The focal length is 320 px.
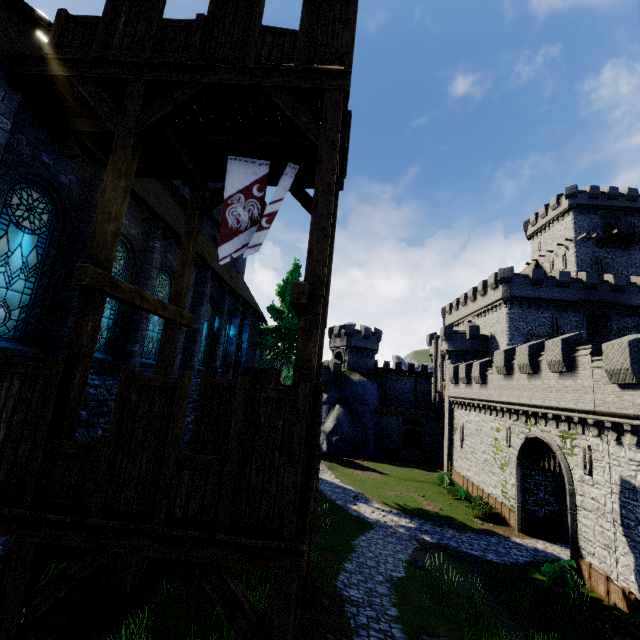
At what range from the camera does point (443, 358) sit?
147 feet

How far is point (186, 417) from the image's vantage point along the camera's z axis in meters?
15.0

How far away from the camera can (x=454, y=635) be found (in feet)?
31.0

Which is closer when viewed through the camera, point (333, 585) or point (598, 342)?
point (333, 585)

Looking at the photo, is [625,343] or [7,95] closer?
[7,95]

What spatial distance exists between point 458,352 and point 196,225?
40048 mm

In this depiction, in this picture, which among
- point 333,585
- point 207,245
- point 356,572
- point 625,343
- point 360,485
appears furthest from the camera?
point 360,485

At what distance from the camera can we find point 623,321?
36.3 m

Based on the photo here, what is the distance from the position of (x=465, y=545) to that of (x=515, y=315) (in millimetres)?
26699

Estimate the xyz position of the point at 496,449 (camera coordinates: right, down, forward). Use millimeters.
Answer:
(13970, 10250, 25328)

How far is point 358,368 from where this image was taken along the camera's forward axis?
158 ft

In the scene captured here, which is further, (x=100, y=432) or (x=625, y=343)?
(x=625, y=343)

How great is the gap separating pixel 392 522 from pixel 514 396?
39.5 feet

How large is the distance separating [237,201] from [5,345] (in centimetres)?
615

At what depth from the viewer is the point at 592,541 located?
15719 millimetres

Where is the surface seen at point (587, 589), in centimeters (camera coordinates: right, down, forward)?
(1284, 1294, 1536)

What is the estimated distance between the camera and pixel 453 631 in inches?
381

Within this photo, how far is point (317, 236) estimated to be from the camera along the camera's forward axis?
5430 millimetres

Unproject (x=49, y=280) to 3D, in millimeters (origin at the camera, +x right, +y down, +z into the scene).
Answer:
(-6829, -997, 8078)

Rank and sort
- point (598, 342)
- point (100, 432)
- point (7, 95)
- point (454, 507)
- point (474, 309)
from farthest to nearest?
point (474, 309) > point (598, 342) > point (454, 507) > point (100, 432) > point (7, 95)

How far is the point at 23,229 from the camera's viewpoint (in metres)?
7.43

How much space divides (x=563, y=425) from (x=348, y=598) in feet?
51.8

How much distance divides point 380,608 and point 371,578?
103 inches
